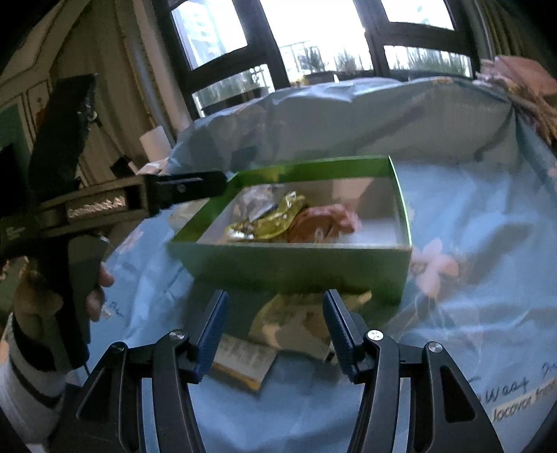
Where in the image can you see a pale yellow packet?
(296,324)

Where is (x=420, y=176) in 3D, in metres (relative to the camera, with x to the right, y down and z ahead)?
(0.275, -0.120, 0.331)

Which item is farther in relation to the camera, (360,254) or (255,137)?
(255,137)

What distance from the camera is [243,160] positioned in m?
0.610

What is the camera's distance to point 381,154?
42.8cm

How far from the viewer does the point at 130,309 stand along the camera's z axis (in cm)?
27.2

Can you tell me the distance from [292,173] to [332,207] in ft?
0.418

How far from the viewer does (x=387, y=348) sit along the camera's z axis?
6.4cm

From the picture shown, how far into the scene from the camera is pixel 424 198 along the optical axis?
0.926ft

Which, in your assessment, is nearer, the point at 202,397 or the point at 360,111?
the point at 202,397

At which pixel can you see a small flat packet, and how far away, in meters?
(244, 362), 0.168 meters

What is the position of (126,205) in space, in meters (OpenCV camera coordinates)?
(-0.076, -0.017, 0.089)

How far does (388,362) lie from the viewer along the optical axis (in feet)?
0.188

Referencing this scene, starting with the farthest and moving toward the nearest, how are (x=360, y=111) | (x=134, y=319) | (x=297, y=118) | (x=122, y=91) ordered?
1. (x=122, y=91)
2. (x=297, y=118)
3. (x=360, y=111)
4. (x=134, y=319)

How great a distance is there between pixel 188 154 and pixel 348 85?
60.0cm

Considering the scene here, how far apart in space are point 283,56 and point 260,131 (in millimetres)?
819

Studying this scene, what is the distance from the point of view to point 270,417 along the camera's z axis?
5.00 inches

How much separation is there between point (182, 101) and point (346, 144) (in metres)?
1.286

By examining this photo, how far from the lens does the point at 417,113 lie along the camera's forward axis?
373 mm
